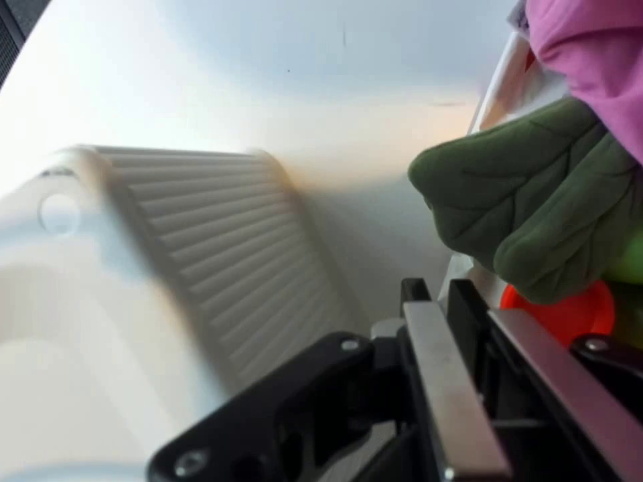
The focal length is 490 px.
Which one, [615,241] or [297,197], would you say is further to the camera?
[297,197]

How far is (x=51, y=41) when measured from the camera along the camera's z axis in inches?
12.88

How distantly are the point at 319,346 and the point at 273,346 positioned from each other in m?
0.077

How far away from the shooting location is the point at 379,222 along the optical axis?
0.296m

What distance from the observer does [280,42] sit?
29.6 centimetres

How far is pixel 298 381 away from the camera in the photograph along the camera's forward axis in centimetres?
10.1

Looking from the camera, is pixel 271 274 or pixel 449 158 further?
pixel 271 274

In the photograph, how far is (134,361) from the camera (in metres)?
0.156

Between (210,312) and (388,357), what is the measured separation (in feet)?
0.220

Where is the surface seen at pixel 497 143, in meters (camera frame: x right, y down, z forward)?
(0.068, -0.038, 0.186)

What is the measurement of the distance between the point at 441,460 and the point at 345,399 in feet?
0.119

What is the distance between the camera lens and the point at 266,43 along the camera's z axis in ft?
0.978

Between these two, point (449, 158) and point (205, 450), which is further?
point (449, 158)

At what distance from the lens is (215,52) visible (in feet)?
1.003

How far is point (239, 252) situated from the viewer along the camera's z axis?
0.651 feet

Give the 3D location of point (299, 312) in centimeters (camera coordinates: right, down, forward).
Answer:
(-1.0, 3.3, 22.6)

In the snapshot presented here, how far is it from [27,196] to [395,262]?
19.8 centimetres
